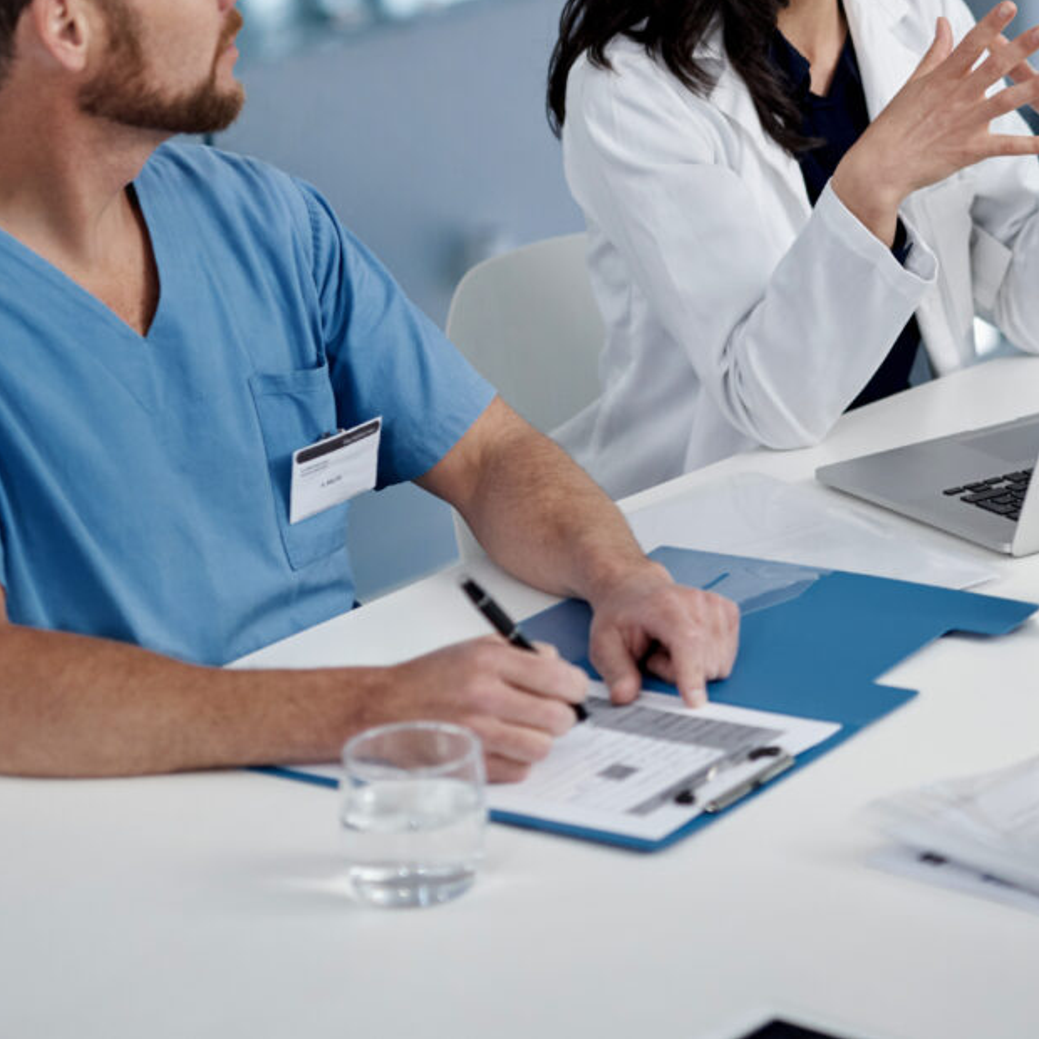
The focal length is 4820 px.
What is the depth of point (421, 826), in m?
2.653
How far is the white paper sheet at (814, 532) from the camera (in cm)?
316.3
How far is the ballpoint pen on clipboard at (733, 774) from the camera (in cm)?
275.1
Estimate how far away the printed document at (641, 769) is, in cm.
277.9
